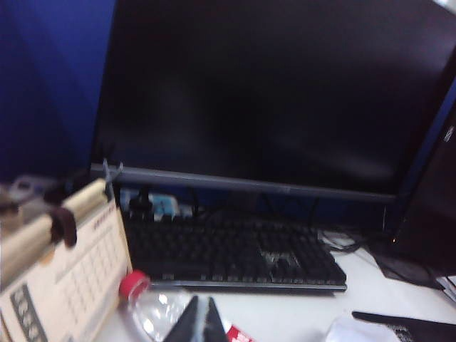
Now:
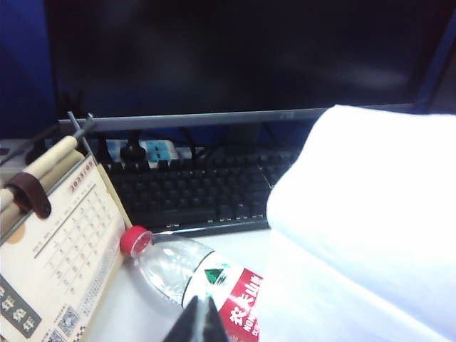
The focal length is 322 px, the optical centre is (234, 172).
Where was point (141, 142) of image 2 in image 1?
[149, 196]
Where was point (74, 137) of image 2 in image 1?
[105, 181]
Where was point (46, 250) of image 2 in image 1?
[65, 278]
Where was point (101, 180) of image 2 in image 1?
[117, 224]
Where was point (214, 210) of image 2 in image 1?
[208, 268]
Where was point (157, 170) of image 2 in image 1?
[161, 223]
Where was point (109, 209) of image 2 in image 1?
[118, 251]
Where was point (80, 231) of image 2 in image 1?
[93, 267]
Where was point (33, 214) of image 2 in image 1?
[63, 244]
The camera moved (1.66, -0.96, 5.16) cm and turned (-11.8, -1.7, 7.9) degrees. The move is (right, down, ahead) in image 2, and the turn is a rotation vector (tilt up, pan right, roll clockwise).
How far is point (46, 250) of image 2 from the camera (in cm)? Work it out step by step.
In image 1: (65, 278)
Lens distortion: small
Corrected for the turn = (65, 278) rotated by (11.8, 1.7, -7.9) degrees = (96, 227)
Disparity in x = 96 - 46 = 50 px
Pixels from centre = 96 - 234 = -138 px
Depth = (focal length · move right - pixels from centre · move ahead) / disparity = (322 · 1.66 - (-138) · 5.16) / 50 = (534.52 - (-712.08)) / 50 = 1246.6 / 50 = 24.9 cm
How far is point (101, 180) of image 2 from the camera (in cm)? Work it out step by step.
In image 1: (117, 224)
Lens distortion: small
Corrected for the turn = (117, 224) rotated by (11.8, 1.7, -7.9) degrees = (133, 172)
Disparity in x = 133 - 101 = 32 px
Pixels from centre = 133 - 234 = -101 px
Depth = (focal length · move right - pixels from centre · move ahead) / disparity = (322 · 1.66 - (-101) · 5.16) / 32 = (534.52 - (-521.16)) / 32 = 1055.68 / 32 = 33.0 cm
